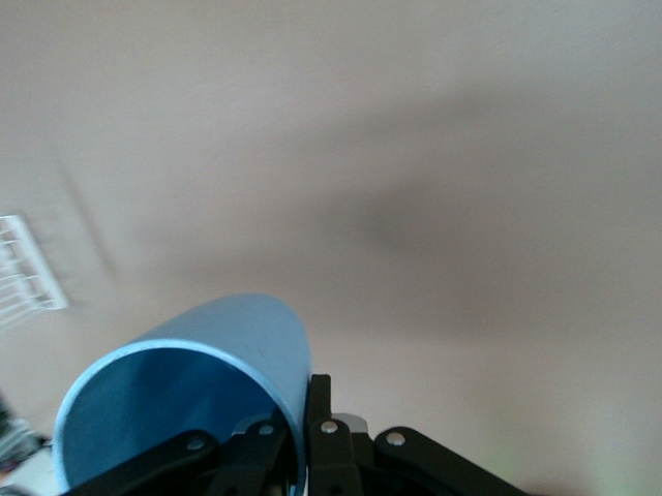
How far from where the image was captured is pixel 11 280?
97.9 cm

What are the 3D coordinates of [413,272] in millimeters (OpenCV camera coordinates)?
(98, 28, 493)

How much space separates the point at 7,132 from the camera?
737mm

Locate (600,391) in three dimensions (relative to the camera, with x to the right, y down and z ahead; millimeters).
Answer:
(305, 162, 454)

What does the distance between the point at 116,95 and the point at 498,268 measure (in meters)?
0.576

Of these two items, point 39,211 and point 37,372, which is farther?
point 37,372

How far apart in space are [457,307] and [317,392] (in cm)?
38.0

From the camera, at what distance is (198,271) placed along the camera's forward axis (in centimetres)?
67.1

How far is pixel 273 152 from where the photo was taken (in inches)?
19.91

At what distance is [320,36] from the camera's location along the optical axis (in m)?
0.421

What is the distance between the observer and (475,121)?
392 millimetres

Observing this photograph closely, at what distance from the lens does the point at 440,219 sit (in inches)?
17.72

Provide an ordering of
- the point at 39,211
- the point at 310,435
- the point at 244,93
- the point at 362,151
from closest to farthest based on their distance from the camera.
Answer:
the point at 310,435 < the point at 362,151 < the point at 244,93 < the point at 39,211

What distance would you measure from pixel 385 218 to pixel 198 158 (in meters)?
0.282

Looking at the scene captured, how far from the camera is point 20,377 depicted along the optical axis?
4.209 feet

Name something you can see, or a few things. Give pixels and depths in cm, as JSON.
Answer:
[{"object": "cup", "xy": [198, 383], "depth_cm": 19.2}]

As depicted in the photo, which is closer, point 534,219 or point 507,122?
point 507,122

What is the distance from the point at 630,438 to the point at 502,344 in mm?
177
